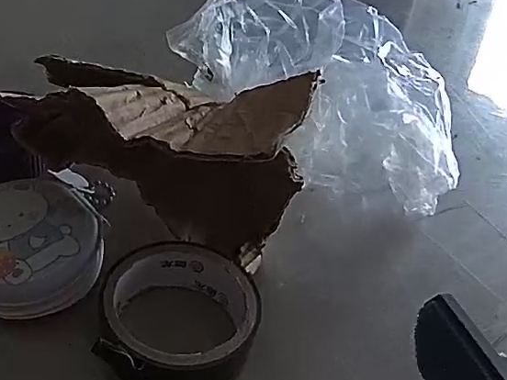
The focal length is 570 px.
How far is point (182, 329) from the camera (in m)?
0.171
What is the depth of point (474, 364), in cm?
8.1
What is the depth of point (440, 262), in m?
0.204
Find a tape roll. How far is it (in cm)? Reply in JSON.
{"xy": [176, 263], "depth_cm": 17.9}
